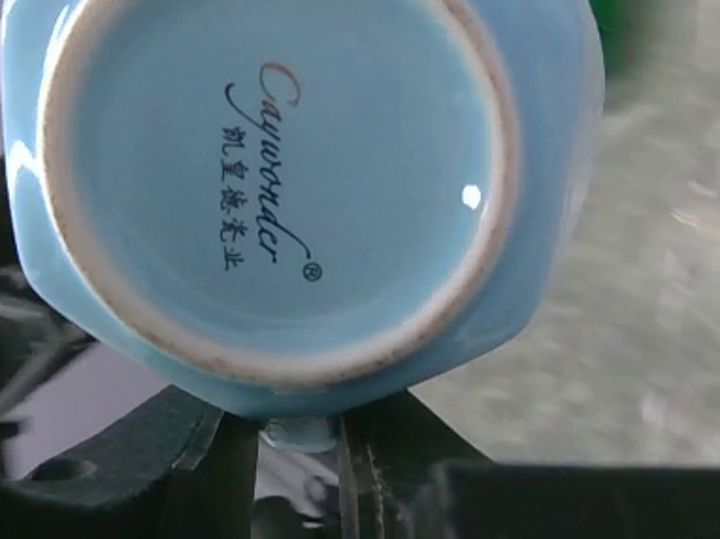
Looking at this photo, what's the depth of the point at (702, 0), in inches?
18.4 in.
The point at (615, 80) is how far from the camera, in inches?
20.4 in.
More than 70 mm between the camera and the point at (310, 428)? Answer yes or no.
Yes.
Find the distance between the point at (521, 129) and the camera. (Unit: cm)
7.9 cm.
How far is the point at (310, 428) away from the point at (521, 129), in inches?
1.9 in.
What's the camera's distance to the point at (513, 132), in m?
0.079 m.
